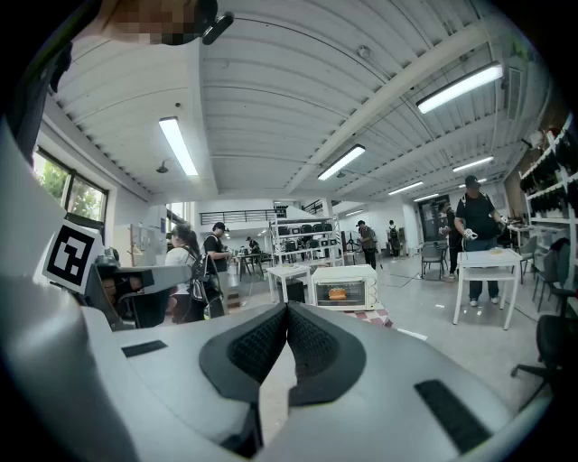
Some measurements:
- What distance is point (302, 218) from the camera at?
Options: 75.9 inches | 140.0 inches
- 140.0 inches
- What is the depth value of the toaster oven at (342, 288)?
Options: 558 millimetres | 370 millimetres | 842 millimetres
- 842 millimetres
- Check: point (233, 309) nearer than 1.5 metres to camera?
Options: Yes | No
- No
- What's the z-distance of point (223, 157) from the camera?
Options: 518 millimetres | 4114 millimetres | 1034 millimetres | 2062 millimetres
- 2062 millimetres
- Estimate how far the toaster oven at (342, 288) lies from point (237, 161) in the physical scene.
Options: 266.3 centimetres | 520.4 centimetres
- 266.3 centimetres
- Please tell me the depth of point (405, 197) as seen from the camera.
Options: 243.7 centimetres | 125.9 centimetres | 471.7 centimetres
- 471.7 centimetres
